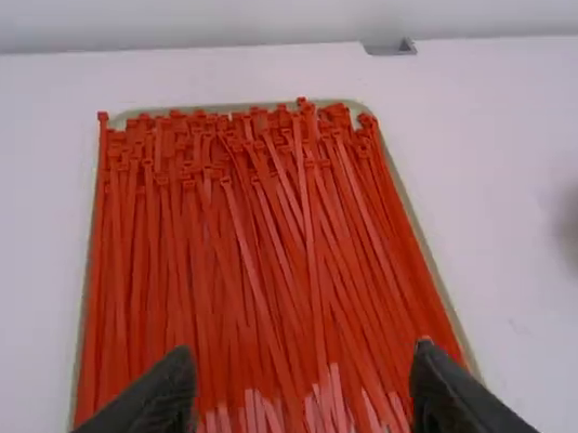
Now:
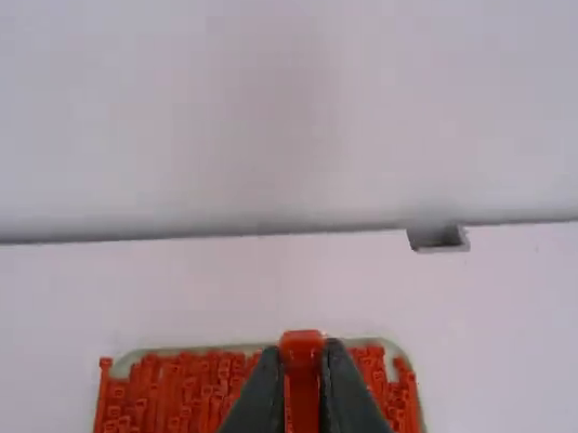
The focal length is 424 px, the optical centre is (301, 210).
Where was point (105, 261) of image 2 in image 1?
[92, 62]
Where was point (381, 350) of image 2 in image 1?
[347, 110]
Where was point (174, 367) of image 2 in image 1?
[166, 122]
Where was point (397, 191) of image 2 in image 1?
[353, 0]
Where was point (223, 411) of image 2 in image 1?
[214, 143]
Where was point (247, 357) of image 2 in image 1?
[230, 116]
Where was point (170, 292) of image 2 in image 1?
[156, 81]
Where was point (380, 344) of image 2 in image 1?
[346, 107]
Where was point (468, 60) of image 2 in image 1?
out of view
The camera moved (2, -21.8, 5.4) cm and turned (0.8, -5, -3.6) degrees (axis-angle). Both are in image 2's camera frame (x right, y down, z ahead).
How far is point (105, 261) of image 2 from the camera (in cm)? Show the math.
Match in image 1: (92, 62)
Lens distortion: small
Without the rotation = (92, 62) rotated by (-0.8, 5, 3.6) degrees = (146, 63)
Disparity in y = 63 - 261 = -198 px
Pixels from centre = 63 - 210 = -147 px
Depth = (focal length * move down - pixels from centre * move ahead) / disparity = (424 * (-21.8) - (-147) * 5.4) / (-198) = (-9243.2 - (-793.8)) / (-198) = -8449.4 / (-198) = 42.7 cm
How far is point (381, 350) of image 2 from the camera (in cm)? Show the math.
Match in image 1: (347, 110)
Lens distortion: small
Without the rotation = (347, 110) rotated by (-0.8, 5, 3.6) degrees = (391, 119)
Disparity in y = 119 - 350 = -231 px
Pixels from centre = 119 - 210 = -91 px
Depth = (focal length * move down - pixels from centre * move ahead) / disparity = (424 * (-21.8) - (-91) * 5.4) / (-231) = (-9243.2 - (-491.4)) / (-231) = -8751.8 / (-231) = 37.9 cm
